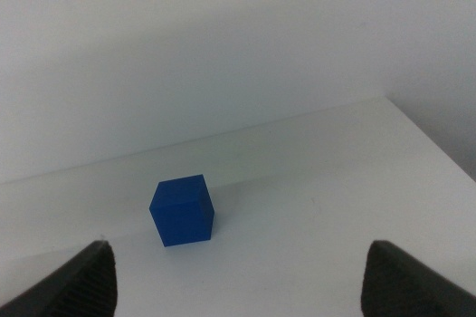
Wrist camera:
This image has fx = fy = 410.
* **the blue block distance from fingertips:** 28.2 cm
